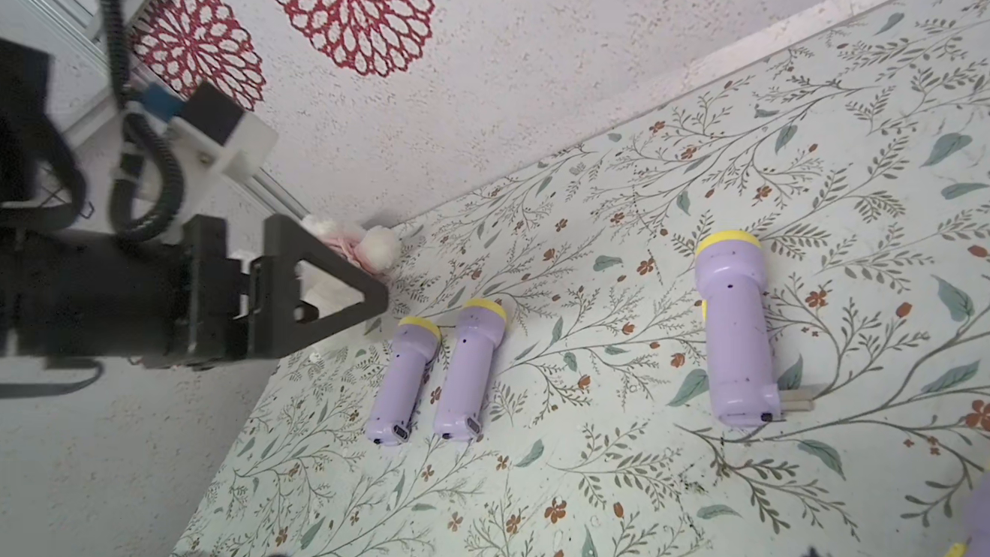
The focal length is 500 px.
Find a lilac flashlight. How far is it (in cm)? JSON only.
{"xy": [419, 337], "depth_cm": 51.9}
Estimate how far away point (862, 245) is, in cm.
33.2
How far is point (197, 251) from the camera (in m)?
0.25
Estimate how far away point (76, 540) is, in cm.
61.0
